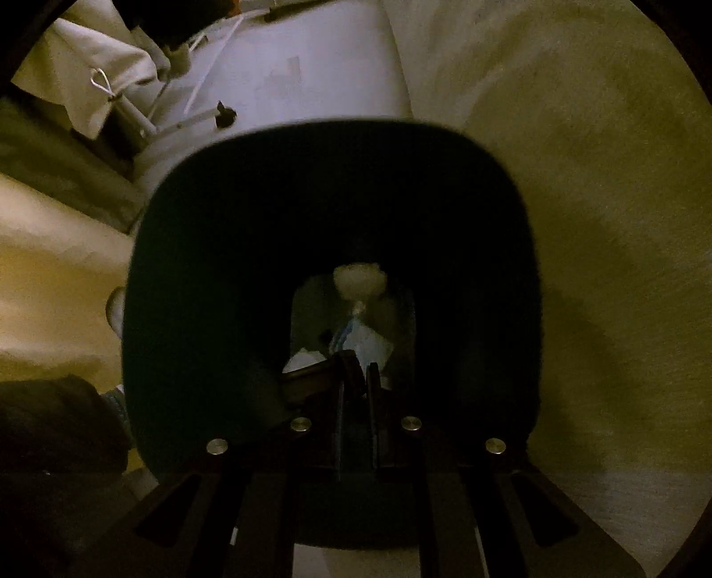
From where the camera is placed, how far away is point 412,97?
0.317 metres

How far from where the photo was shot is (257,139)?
5.15 inches

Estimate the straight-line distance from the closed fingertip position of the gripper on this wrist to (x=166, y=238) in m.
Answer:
0.144

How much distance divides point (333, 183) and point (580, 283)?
0.512ft

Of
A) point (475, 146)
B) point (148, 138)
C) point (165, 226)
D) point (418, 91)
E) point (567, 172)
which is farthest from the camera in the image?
point (148, 138)

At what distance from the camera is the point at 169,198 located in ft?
0.442

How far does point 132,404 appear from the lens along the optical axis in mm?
114

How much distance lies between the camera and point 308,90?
1.514ft

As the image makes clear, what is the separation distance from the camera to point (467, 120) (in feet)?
0.469

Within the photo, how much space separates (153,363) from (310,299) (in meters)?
0.248

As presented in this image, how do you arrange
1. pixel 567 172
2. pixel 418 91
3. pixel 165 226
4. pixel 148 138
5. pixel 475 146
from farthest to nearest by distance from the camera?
pixel 148 138
pixel 418 91
pixel 165 226
pixel 475 146
pixel 567 172

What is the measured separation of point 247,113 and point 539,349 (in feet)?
2.146

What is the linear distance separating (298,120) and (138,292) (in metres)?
0.474

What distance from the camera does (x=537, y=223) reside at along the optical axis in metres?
0.095

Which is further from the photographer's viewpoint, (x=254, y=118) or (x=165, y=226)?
(x=254, y=118)

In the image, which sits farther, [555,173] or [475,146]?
[475,146]

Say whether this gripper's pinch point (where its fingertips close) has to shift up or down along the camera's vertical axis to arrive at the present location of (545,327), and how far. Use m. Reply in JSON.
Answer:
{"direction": "up", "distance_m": 0.025}

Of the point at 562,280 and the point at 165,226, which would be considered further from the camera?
the point at 165,226

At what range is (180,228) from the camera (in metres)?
0.149

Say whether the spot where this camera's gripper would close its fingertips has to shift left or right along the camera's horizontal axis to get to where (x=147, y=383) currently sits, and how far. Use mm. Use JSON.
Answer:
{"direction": "left", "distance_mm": 130}

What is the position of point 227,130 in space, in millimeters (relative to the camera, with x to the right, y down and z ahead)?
(-280, -371, 465)

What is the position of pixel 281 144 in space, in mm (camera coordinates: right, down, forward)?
(-43, -90, 136)

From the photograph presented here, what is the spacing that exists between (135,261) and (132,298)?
0.88 inches

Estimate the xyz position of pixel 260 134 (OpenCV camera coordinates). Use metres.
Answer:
(-0.053, -0.094, 0.128)

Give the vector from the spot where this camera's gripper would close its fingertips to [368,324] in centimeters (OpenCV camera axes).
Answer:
(1.6, -0.5, 22.3)

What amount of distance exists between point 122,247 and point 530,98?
611 millimetres

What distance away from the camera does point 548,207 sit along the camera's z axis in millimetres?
86
